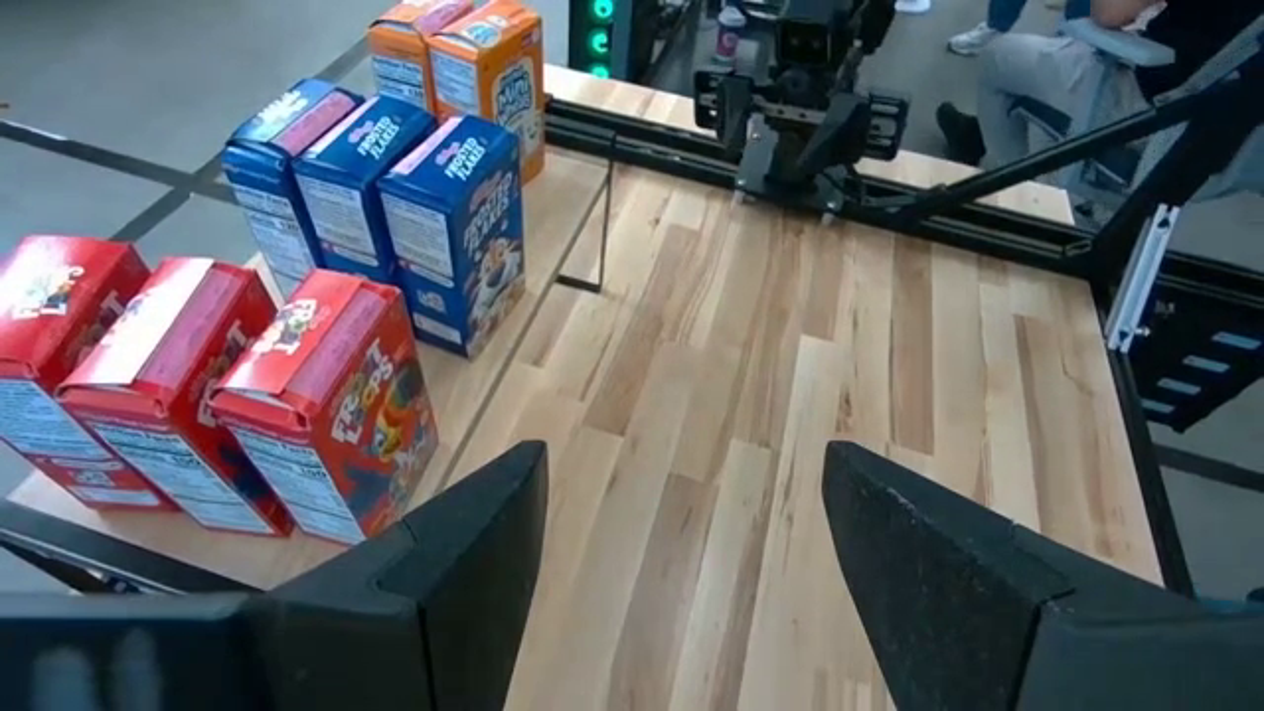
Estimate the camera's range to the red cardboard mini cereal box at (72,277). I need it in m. Maybe 0.253 m.
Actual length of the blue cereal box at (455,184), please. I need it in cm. I make the blue cereal box at (455,184) about 13.3 cm.
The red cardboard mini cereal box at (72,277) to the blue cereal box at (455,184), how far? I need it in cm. About 15.9 cm apart.
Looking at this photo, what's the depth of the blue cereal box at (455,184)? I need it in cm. 31.4 cm, roughly.
